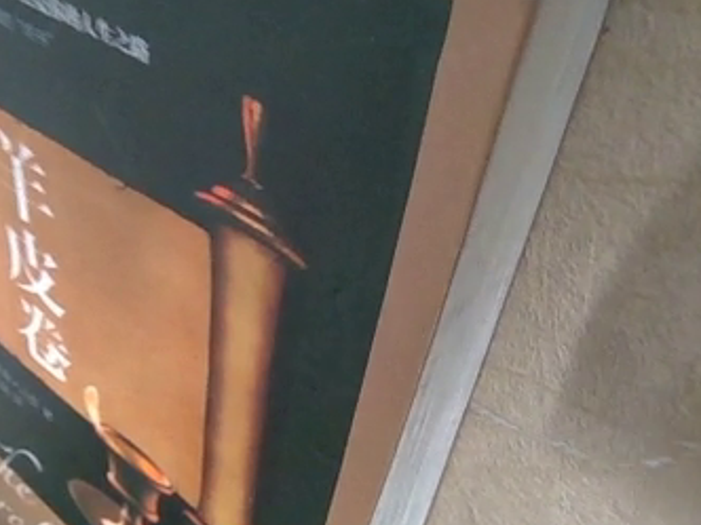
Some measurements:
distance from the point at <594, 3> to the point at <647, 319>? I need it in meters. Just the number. 0.035
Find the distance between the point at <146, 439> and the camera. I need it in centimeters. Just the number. 14.5
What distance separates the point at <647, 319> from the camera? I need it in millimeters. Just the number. 96
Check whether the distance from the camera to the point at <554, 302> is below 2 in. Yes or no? No
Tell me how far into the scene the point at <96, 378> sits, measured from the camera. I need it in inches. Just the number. 5.8
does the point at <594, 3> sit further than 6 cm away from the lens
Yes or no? Yes
